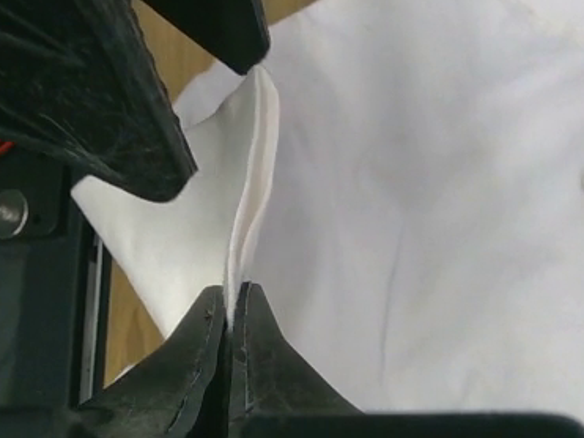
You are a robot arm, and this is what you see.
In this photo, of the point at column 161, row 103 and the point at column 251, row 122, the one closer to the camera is the point at column 161, row 103.
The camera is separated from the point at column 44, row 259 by 14 inches.
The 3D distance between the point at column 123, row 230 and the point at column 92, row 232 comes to 7 inches.
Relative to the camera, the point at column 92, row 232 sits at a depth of 14 inches.
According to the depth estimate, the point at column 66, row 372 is 13 inches from the camera.
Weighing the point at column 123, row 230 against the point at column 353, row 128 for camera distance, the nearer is the point at column 123, row 230.
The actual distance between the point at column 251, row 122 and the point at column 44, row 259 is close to 9 inches.
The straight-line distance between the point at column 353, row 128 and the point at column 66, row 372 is 8 inches.
